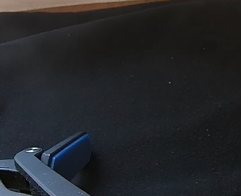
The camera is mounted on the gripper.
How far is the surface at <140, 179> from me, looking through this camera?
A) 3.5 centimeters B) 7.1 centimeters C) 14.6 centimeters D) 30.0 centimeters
C) 14.6 centimeters
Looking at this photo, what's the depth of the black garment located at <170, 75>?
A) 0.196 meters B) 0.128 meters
A) 0.196 meters
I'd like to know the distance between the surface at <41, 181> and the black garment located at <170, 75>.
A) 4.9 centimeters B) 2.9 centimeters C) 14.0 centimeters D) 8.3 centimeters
C) 14.0 centimeters
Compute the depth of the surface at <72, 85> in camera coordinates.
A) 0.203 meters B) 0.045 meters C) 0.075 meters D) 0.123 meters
A) 0.203 meters
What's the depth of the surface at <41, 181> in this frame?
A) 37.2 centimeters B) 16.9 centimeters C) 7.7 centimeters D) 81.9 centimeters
C) 7.7 centimeters
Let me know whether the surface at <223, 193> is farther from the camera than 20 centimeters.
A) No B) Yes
A) No
